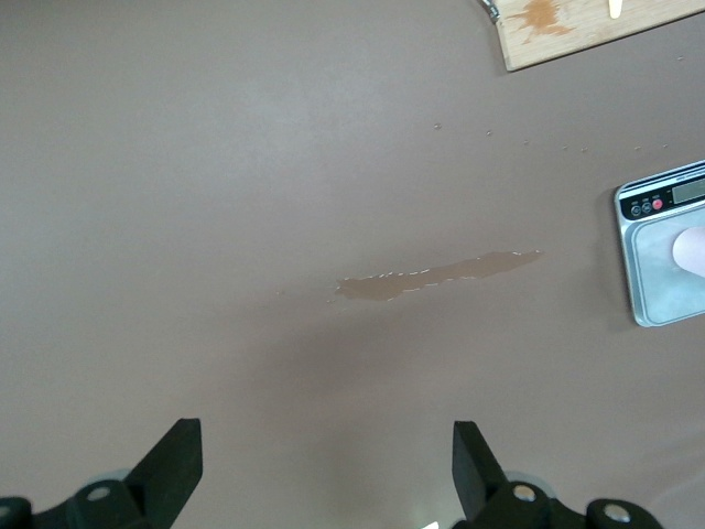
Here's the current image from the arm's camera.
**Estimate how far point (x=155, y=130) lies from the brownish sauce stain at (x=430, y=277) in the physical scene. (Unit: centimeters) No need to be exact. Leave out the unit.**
39

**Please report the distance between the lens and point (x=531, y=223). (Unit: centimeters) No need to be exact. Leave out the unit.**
57

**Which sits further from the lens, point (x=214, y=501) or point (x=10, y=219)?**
point (x=214, y=501)

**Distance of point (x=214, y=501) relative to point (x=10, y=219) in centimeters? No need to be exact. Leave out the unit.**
47

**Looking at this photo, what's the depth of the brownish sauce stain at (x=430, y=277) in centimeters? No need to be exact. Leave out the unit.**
58

